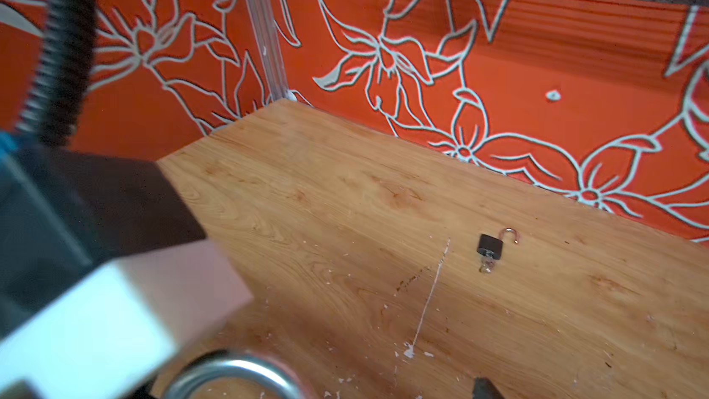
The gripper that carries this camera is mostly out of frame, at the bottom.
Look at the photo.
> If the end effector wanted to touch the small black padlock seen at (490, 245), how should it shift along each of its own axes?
141 millimetres to the right / 109 millimetres down / 285 millimetres forward
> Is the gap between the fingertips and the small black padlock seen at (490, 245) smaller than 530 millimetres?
yes
